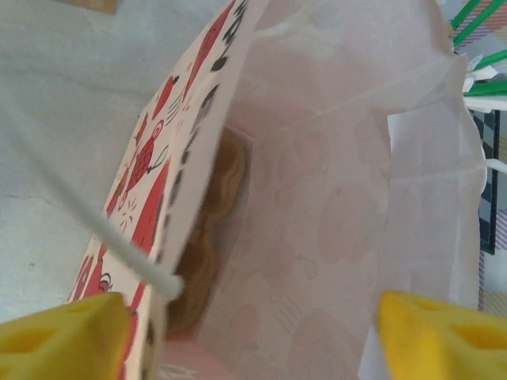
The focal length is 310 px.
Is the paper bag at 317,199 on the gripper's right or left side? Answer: Right.
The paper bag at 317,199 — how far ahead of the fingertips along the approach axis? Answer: 5.3 in.
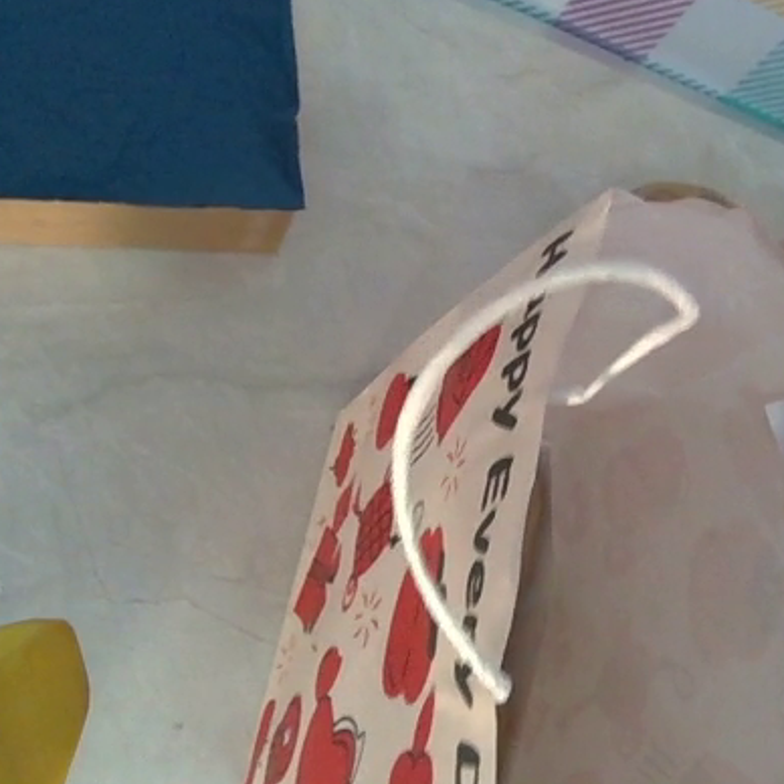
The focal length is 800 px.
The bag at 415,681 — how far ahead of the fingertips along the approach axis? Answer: 4.0 in.
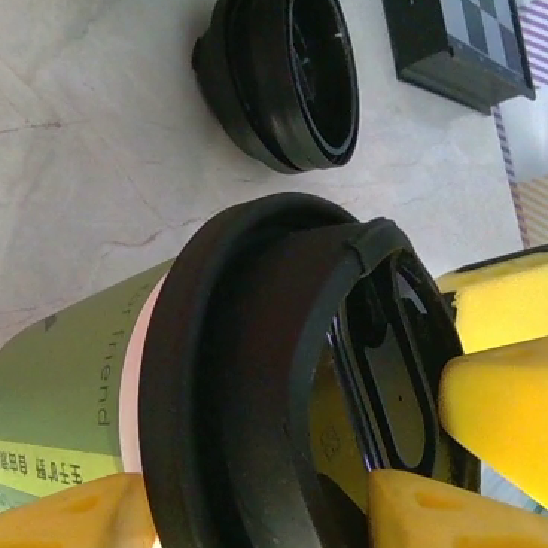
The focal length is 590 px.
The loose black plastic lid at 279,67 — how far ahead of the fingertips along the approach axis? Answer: 6.8 in.
